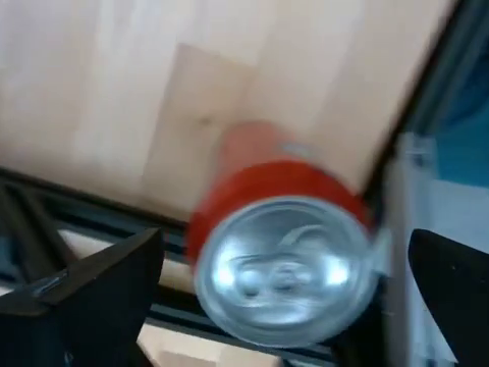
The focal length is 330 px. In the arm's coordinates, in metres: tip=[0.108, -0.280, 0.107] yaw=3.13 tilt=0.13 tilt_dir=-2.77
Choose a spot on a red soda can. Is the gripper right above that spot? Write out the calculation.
Red soda can: pixel (283, 269)
Where the gripper would land: (274, 241)
Error right in the picture ≈ 0.003 m
Error up in the picture ≈ -0.012 m
Picture right, in the arm's axes = (cos(yaw), sin(yaw)) = (cos(3.13), sin(3.13)) = (-1.000, 0.012)
Picture up, in the arm's axes = (-sin(yaw), cos(yaw)) = (-0.012, -1.000)
Move = error right × picture right + error up × picture up = 0.003 × (-1.000, 0.012) + (-0.012) × (-0.012, -1.000) = (-0.003, 0.012) m
Goal = tip + move = (0.108, -0.280) + (-0.003, 0.012) = (0.105, -0.268) m
Length of the move = √((-0.003)² + 0.012²) = 0.012 m
Lined up (within 0.02 m)? 0.012 < 0.02, so yes
